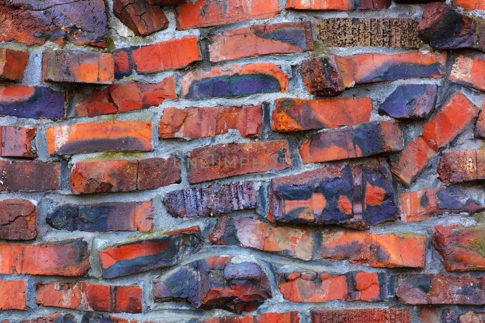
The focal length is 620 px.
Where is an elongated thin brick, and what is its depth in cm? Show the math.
Location: (210, 122)
Endpoints: (159, 124), (262, 119)
Span in the image = √((262 - 159)² + (124 - 119)²) = 103 px
Physical span ≈ 20.4 cm
Depth = focal length · physical span / span in the image = 620 · 20.4 / 103 = 122.8 cm
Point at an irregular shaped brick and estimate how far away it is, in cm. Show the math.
Location: (334, 197)
Endpoints: (269, 199), (393, 195)
Span in the image = √((393 - 269)² + (199 - 195)²) = 124 px
Physical span ≈ 23.8 cm
Depth = focal length · physical span / span in the image = 620 · 23.8 / 124 = 119.0 cm
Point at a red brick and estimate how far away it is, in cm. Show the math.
Location: (263, 237)
Endpoints: (214, 228), (312, 246)
Span in the image = √((312 - 214)² + (246 - 228)²) = 100 px
Physical span ≈ 19.7 cm
Depth = focal length · physical span / span in the image = 620 · 19.7 / 100 = 122.1 cm
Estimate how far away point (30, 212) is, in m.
1.231
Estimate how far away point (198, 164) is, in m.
1.222
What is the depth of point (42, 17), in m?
1.241
